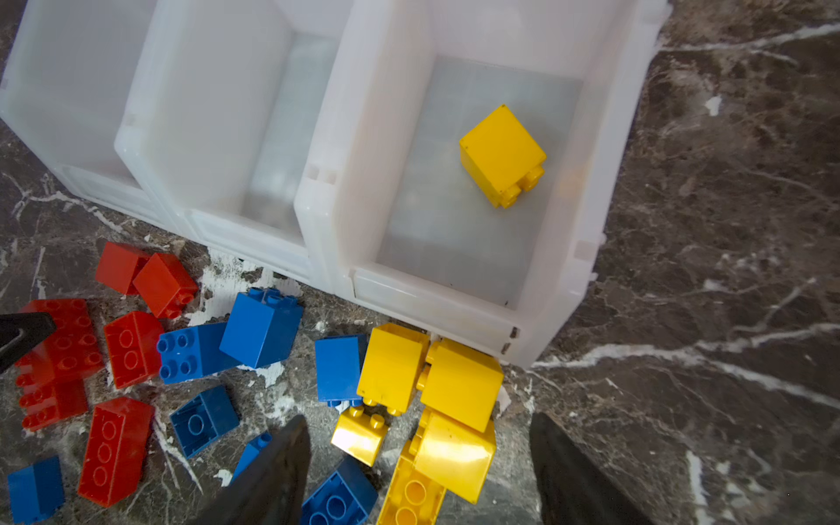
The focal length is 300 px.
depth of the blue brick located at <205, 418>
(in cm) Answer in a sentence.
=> From where the picture was taken, the blue brick located at <205, 418> is about 21.0 cm away.
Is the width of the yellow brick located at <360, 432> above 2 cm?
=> yes
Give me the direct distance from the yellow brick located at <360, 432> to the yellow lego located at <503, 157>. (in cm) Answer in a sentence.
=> The direct distance between the yellow brick located at <360, 432> and the yellow lego located at <503, 157> works out to 18.1 cm.
